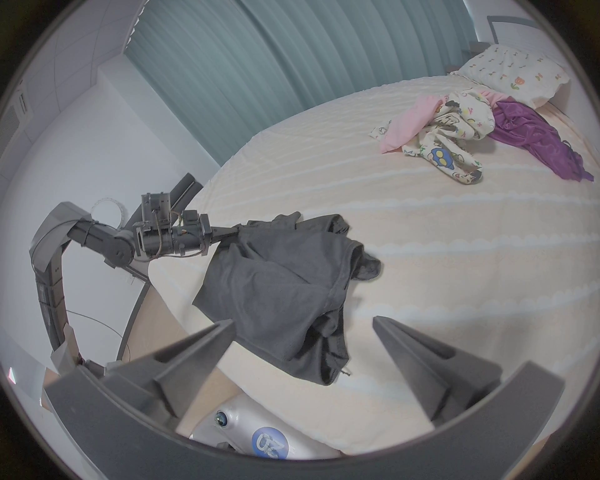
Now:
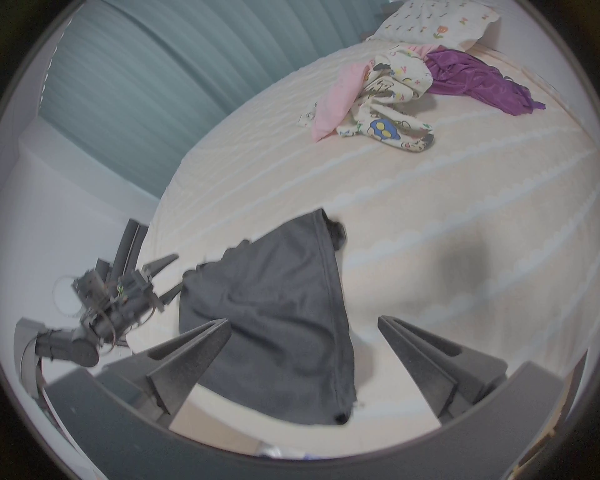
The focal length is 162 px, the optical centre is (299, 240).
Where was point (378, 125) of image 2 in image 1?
[437, 152]
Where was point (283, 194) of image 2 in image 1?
[341, 187]
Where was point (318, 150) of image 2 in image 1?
[381, 160]
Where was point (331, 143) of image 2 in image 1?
[394, 157]
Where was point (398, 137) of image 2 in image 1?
[452, 167]
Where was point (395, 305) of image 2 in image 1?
[408, 295]
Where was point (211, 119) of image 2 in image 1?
[289, 109]
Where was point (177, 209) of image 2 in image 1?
[239, 176]
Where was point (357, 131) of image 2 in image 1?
[419, 153]
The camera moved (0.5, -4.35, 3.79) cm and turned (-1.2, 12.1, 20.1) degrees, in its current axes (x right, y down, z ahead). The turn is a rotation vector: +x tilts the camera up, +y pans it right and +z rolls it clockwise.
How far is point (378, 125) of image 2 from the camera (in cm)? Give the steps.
Match in image 1: (437, 152)
Lens distortion: too large to triangulate
Estimated depth ≈ 19.4 cm
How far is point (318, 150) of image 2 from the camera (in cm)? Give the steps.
Match in image 1: (381, 160)
Lens distortion: too large to triangulate
Estimated depth ≈ 26.9 cm
